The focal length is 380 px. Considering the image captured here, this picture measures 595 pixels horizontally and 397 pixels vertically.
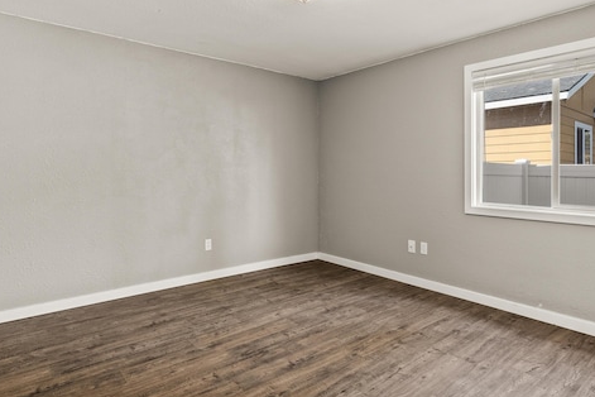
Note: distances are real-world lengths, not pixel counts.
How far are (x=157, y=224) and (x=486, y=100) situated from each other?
3443 mm

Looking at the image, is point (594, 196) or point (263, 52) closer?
point (594, 196)

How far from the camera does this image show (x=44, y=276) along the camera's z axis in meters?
3.26

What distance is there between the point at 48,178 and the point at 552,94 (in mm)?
4305

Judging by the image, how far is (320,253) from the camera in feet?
17.4

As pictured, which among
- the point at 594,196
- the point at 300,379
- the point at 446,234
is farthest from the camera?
the point at 446,234

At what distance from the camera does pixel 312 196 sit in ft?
17.1

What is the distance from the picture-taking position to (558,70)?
118 inches

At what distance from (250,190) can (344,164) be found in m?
1.23

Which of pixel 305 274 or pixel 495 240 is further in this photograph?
pixel 305 274

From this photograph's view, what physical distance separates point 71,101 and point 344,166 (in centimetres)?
303

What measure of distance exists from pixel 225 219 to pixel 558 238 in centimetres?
317

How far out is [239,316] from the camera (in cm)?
327

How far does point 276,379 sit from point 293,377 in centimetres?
11

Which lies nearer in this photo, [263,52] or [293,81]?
[263,52]

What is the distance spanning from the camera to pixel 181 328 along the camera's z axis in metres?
3.03

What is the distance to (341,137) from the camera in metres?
4.86

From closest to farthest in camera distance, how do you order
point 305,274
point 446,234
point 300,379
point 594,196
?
point 300,379
point 594,196
point 446,234
point 305,274

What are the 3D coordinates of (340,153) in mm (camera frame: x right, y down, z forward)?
(550, -582, 4896)

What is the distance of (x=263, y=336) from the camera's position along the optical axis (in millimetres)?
2885

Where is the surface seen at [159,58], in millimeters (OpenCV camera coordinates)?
(-1391, -1412, 3788)

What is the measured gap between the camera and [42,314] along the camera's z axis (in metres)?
3.25

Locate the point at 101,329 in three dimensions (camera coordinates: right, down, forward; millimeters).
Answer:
(-1495, 991, 2991)
